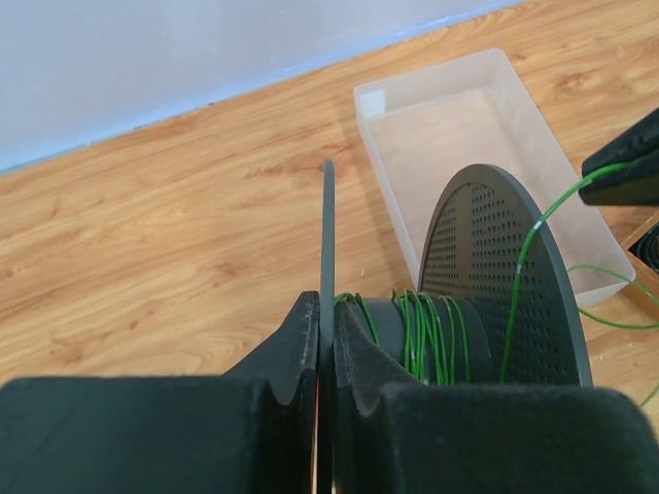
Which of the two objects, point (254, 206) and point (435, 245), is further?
point (254, 206)

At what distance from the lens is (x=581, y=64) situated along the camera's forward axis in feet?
1.771

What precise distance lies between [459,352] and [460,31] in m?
0.550

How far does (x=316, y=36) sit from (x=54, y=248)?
0.412m

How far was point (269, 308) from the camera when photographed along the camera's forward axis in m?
0.456

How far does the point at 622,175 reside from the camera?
126 mm

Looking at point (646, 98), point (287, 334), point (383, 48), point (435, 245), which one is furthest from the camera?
point (383, 48)

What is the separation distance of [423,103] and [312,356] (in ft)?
1.644

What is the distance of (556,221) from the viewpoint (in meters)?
0.459

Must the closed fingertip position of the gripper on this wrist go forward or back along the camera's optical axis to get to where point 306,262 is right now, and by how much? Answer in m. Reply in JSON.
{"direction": "forward", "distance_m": 0.324}

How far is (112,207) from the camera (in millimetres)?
536

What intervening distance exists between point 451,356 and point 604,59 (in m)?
0.547

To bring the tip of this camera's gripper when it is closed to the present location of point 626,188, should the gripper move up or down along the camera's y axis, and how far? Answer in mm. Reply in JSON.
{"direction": "up", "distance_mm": 37}

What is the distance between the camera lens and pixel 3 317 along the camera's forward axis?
490 mm

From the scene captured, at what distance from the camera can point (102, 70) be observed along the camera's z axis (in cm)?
51.9

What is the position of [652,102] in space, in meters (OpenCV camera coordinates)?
(0.368, -0.165, 0.503)

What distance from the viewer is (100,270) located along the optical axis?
0.501 metres

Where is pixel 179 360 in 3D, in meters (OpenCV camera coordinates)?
(-0.151, 0.114, 0.444)

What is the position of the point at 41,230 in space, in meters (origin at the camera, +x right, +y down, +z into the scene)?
(-0.350, -0.021, 0.535)

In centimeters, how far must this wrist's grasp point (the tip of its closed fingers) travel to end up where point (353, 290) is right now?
30.5

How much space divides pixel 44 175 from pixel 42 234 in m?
0.090

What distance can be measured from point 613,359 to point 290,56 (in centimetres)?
49.7

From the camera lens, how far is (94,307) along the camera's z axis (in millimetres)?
482

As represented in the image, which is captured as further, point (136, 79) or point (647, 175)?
point (136, 79)

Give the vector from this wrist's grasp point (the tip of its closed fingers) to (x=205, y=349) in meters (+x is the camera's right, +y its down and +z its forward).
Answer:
(-0.124, 0.083, 0.297)

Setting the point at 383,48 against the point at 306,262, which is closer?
the point at 306,262

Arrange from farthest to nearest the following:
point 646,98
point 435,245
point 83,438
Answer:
point 646,98 > point 435,245 > point 83,438
